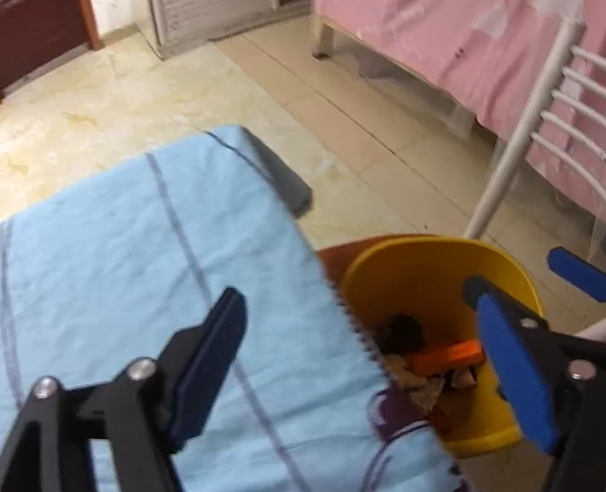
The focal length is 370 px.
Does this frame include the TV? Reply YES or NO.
NO
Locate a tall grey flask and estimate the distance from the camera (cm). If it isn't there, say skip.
skip
